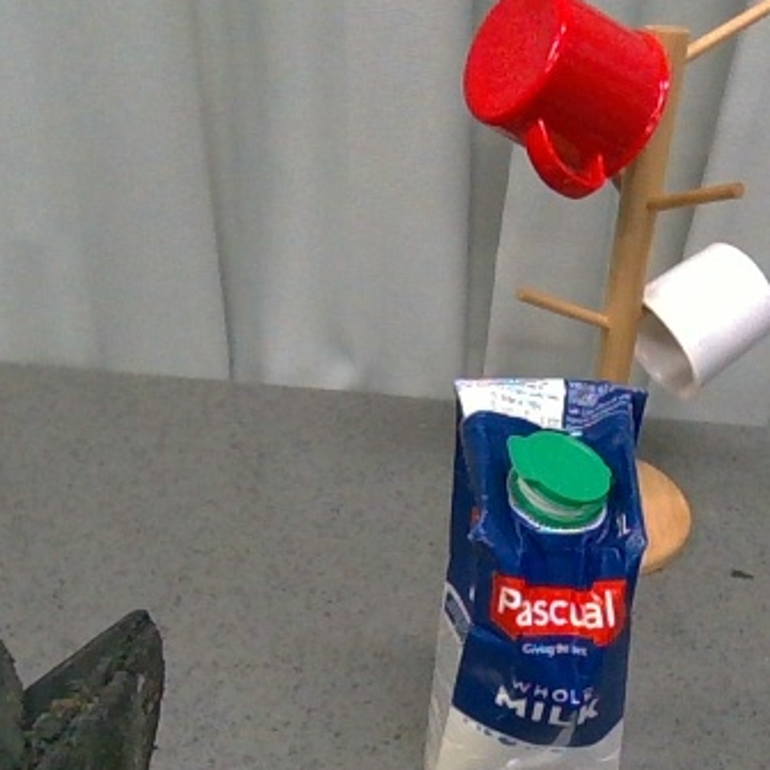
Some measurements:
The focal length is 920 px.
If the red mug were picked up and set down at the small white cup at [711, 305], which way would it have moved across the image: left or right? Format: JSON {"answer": "right"}
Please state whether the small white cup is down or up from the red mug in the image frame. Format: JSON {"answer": "down"}
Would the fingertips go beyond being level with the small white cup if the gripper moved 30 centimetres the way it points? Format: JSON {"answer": false}
